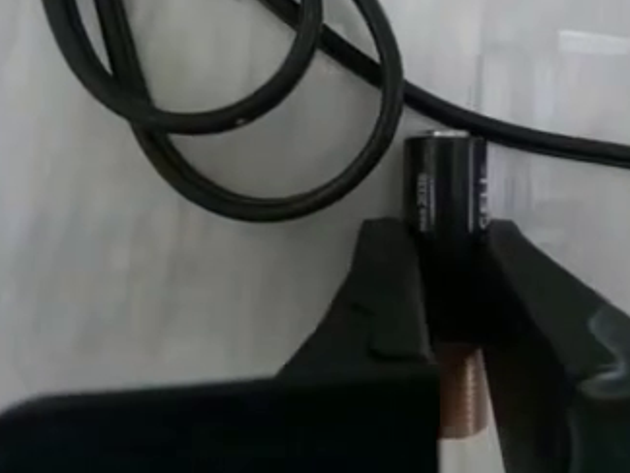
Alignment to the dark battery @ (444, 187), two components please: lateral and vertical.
Left by 5 millimeters; up by 19 millimeters.
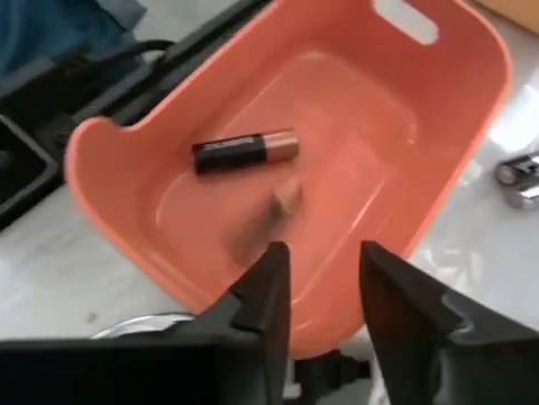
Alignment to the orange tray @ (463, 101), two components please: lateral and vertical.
Right by 70 millimeters; up by 40 millimeters.
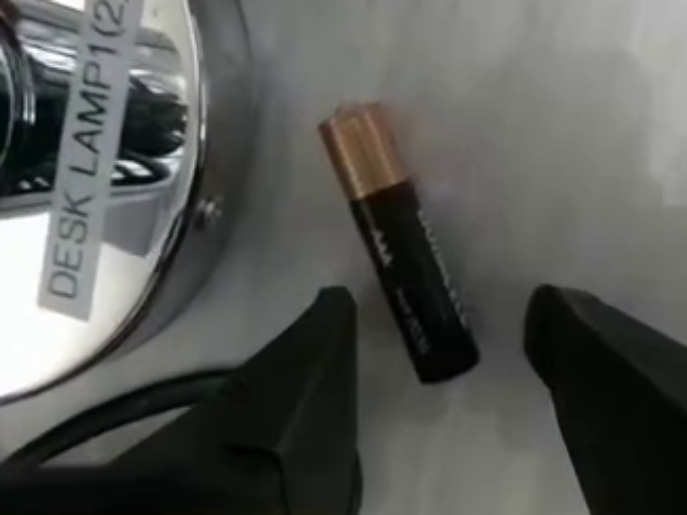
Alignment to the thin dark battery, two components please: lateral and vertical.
Left by 9 millimeters; up by 10 millimeters.
